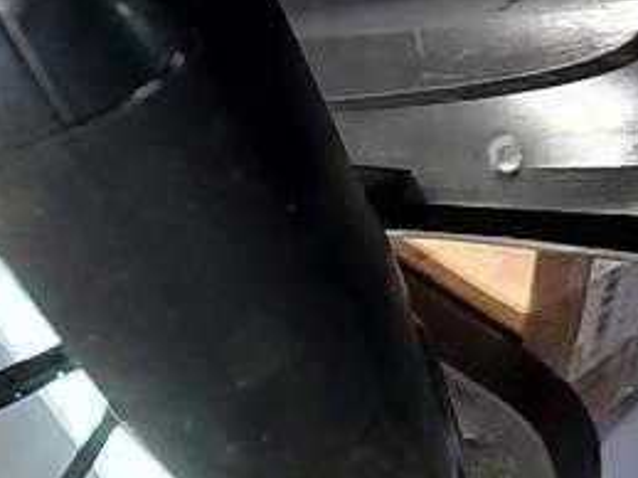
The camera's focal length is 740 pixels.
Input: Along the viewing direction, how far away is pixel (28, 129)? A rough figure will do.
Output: 5 centimetres
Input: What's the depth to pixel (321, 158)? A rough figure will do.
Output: 6 centimetres
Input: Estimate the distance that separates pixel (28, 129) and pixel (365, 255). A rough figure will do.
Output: 3 centimetres
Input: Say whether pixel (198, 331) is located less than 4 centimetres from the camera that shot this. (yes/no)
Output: No
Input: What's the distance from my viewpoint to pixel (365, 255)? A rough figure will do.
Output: 7 centimetres
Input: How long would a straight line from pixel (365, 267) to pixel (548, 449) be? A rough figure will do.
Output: 25 centimetres
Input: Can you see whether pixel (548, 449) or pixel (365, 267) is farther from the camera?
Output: Pixel (548, 449)
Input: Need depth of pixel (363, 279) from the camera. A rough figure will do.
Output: 7 centimetres
